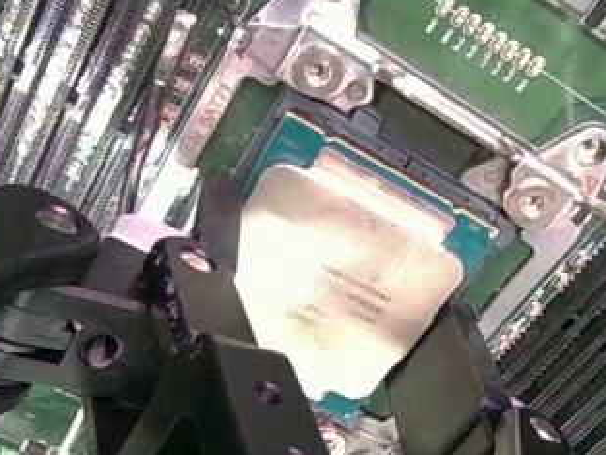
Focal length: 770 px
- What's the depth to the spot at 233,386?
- That's 3in.
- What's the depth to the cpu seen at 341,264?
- That's 6in.
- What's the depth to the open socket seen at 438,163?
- That's 6in.
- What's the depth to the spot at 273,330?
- That's 6in.
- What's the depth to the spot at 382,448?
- That's 7in.
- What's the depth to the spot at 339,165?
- That's 6in.
